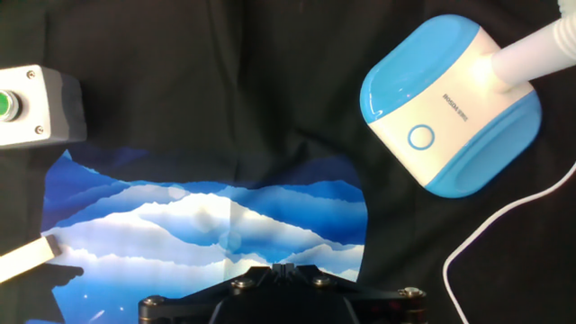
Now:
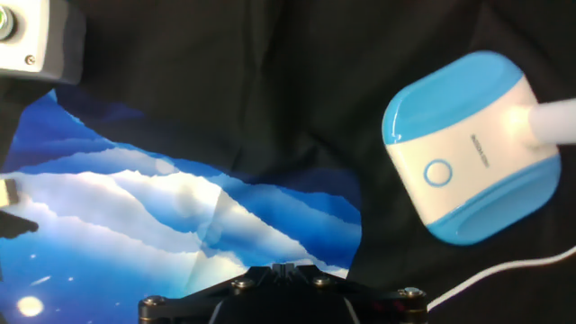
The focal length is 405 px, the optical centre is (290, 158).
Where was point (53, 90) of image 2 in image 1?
[66, 150]
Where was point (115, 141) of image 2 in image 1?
[129, 181]
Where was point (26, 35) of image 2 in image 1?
[31, 110]
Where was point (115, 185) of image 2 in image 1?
[139, 219]
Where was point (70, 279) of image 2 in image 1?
[121, 309]
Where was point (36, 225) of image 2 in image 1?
[81, 269]
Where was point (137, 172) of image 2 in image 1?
[154, 203]
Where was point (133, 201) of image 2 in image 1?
[158, 229]
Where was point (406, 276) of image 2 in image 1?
[418, 238]
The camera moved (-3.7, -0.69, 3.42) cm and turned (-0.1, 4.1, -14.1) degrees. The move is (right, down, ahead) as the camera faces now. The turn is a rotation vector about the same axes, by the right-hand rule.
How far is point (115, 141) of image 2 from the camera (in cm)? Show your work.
Same point in image 1: (129, 181)
Lens distortion: small
With the camera's turn undone = (129, 181) rotated by (0.1, -4.1, 14.1) degrees = (94, 136)
Parallax in x = 94 − 115 = -21 px
Pixels from centre = 94 − 290 = -196 px
Depth = (focal length × move right − pixels from centre × move ahead) / parallax = (405 × (-3.7) − (-196) × 3.42) / (-21) = (-1498.5 − (-670.32)) / (-21) = -828.18 / (-21) = 39.4 cm
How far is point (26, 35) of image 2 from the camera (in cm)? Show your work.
Same point in image 1: (31, 110)
Lens distortion: small
With the camera's turn undone = (31, 110) rotated by (0.1, -4.1, 14.1) degrees = (9, 39)
Parallax in x = 9 − 26 = -17 px
Pixels from centre = 9 − 290 = -281 px
Depth = (focal length × move right − pixels from centre × move ahead) / parallax = (405 × (-3.7) − (-281) × 3.42) / (-17) = (-1498.5 − (-961.02)) / (-17) = -537.48 / (-17) = 31.6 cm
